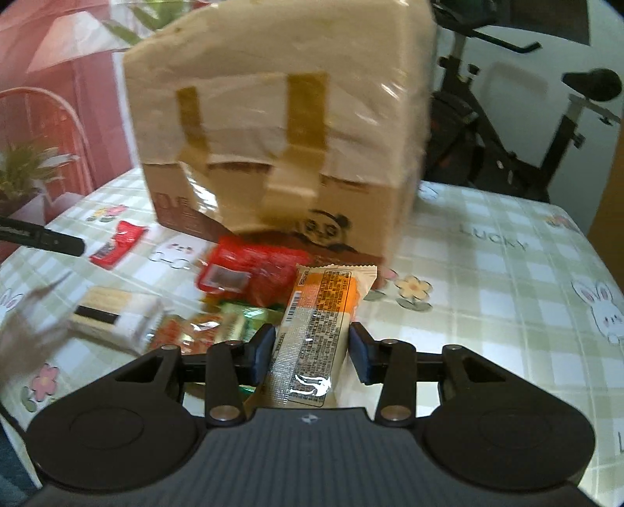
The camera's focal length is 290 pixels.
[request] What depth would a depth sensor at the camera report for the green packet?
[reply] Around 18.9 cm.
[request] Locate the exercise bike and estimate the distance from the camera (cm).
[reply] x=481, y=117, 91.5 cm
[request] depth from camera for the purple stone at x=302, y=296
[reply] This image doesn't seem to have a purple stone in it.
